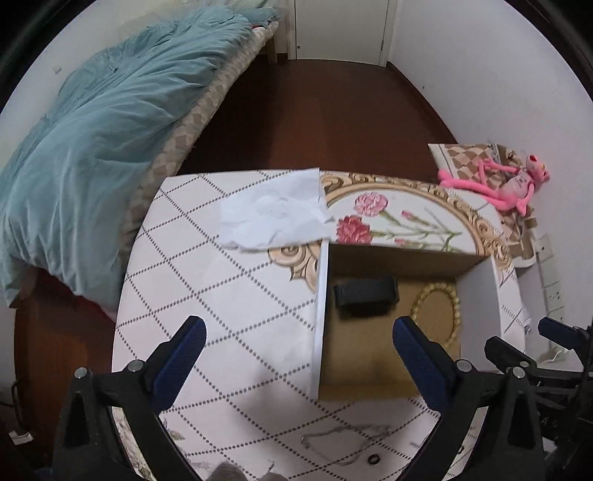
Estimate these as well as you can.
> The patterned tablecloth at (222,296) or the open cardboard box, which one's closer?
The open cardboard box.
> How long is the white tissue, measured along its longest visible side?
133 mm.
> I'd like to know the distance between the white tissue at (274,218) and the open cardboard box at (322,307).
139 mm.
